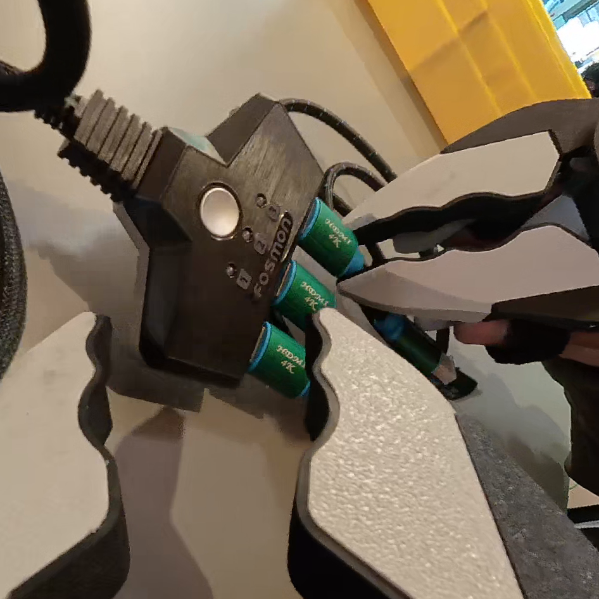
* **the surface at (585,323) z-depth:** 20.1 centimeters
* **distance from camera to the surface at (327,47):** 41.2 centimeters
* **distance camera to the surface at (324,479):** 7.8 centimeters
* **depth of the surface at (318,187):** 18.8 centimeters
